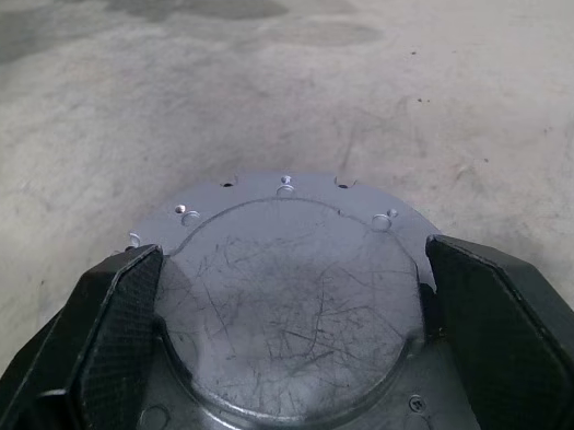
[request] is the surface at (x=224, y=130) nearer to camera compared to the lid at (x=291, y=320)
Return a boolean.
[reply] False
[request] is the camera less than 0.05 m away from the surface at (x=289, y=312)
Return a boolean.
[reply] False
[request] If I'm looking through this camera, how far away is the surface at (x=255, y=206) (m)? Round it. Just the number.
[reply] 0.12
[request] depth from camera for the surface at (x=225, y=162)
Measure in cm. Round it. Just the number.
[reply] 17
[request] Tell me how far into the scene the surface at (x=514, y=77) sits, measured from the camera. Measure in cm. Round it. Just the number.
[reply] 19
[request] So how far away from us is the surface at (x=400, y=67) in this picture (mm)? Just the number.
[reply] 206
